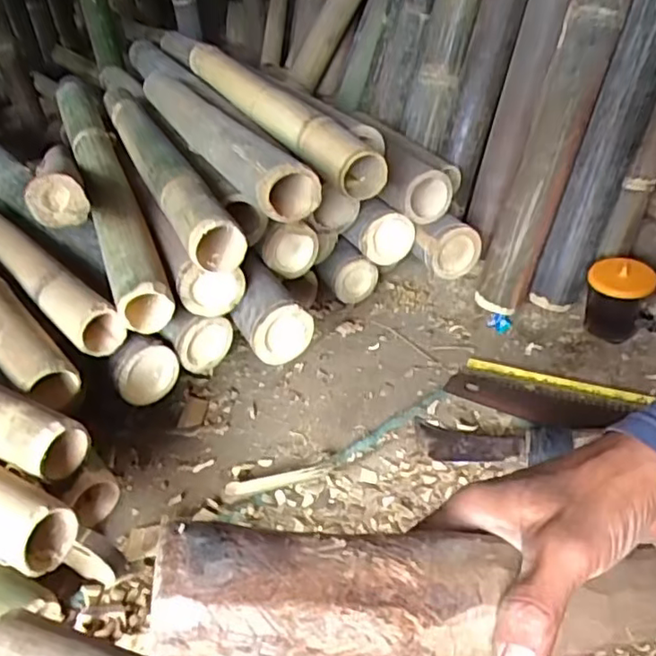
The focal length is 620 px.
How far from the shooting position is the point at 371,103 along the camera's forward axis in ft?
4.061

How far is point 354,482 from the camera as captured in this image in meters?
0.662

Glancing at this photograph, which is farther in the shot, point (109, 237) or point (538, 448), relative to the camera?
point (109, 237)

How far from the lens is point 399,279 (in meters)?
0.960

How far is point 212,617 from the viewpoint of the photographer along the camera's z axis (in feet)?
0.875

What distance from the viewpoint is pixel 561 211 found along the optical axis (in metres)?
0.804

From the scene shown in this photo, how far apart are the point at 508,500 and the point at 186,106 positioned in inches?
28.56

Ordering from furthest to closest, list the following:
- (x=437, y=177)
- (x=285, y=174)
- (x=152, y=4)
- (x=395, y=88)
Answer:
(x=152, y=4) > (x=395, y=88) > (x=437, y=177) > (x=285, y=174)

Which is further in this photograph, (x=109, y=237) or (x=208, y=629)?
(x=109, y=237)

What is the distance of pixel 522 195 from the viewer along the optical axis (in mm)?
795

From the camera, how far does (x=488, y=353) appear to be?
0.811 m

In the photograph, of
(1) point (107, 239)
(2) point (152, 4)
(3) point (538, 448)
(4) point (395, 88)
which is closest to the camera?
(3) point (538, 448)

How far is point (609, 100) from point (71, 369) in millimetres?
696

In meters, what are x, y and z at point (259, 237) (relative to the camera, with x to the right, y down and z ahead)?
(-0.084, -0.111, 0.766)

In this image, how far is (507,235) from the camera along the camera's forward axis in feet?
2.677

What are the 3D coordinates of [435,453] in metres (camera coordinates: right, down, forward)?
(0.118, 0.139, 0.688)

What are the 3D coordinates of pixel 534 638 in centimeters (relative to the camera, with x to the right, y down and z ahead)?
(8.9, 13.5, 27.0)

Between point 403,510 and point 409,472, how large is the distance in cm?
5.0

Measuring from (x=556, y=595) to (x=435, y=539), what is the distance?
0.059 m

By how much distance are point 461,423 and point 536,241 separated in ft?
0.885

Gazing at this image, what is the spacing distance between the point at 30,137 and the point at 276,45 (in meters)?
0.989

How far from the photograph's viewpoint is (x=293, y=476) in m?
0.670

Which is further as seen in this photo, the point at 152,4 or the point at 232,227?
the point at 152,4
